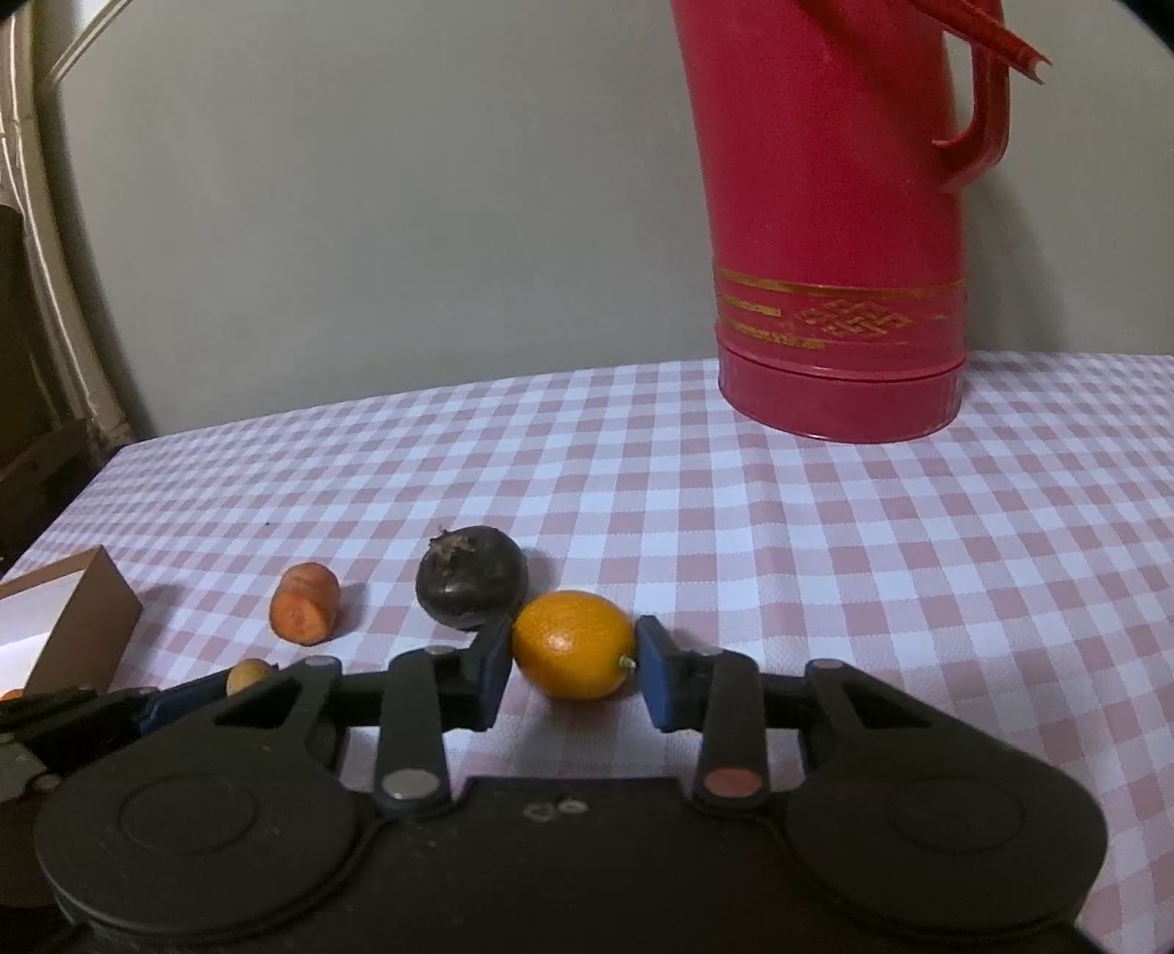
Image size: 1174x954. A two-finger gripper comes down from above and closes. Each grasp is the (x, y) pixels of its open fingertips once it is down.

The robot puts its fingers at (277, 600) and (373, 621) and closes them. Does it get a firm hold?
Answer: Yes

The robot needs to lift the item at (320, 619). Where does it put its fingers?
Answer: [[263, 650], [359, 579]]

